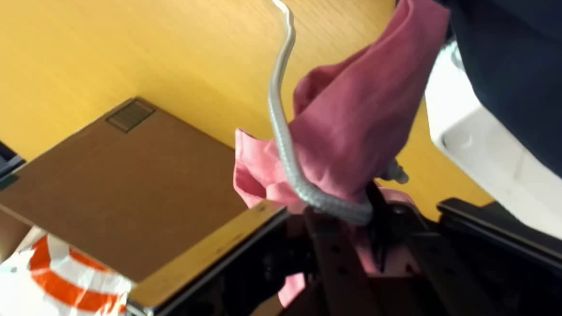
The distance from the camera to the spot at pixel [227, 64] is 47.0 cm.
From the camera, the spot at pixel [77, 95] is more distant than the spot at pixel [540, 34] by 36.2 cm.
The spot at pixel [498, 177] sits 27.8 cm from the camera.
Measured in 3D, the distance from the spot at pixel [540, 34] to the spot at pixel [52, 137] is 75.3 cm.
